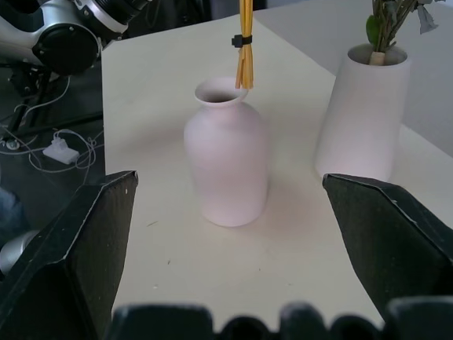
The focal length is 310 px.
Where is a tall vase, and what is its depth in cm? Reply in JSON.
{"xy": [225, 136], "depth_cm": 24.8}
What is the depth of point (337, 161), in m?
0.31
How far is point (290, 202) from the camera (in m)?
0.33
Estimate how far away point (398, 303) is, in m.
0.05
